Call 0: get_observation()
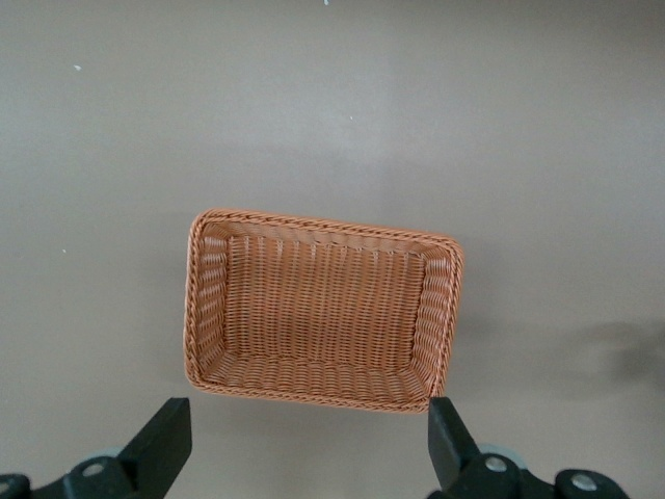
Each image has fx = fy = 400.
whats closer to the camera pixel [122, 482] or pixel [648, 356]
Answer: pixel [122, 482]
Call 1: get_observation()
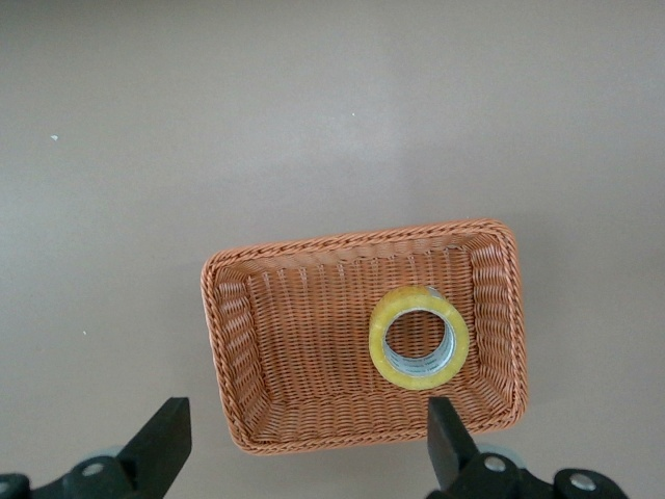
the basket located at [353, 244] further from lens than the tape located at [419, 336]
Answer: no
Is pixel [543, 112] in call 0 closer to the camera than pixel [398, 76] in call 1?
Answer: no
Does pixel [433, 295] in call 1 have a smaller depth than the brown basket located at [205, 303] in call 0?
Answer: yes
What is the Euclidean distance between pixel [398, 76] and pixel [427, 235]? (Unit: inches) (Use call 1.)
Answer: 7.5
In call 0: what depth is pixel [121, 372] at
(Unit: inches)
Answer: 23.2
